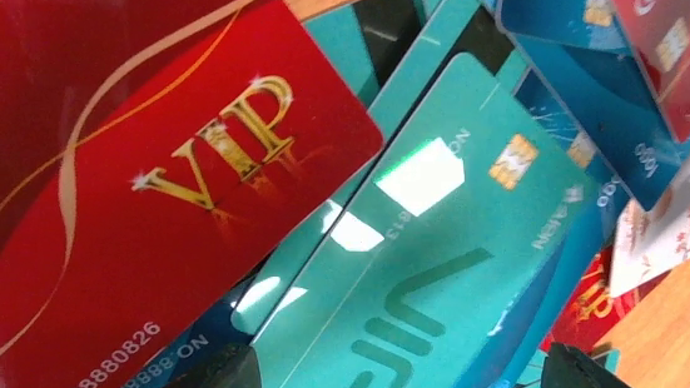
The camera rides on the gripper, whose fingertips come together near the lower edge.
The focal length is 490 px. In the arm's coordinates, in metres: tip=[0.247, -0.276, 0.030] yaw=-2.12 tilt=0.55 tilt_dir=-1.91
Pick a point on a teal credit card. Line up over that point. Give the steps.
Teal credit card: at (471, 198)
Where the gripper would land: (366, 332)
Gap right in the picture ≈ 0.025 m
Gap up in the picture ≈ 0.028 m
Picture right, in the arm's axes = (cos(yaw), sin(yaw)) = (cos(-2.12), sin(-2.12)) = (-0.522, -0.853)
Picture up, in the arm's axes = (-sin(yaw), cos(yaw)) = (0.853, -0.522)
Move = gap right × picture right + gap up × picture up = 0.025 × (-0.522, -0.853) + 0.028 × (0.853, -0.522) = (0.011, -0.036) m
Goal = tip + move = (0.247, -0.276) + (0.011, -0.036) = (0.258, -0.312) m
Distance to move = √(0.011² + (-0.036)²) = 0.038 m
Already lined up (within 0.02 m)? 0.038 ≥ 0.02, so no
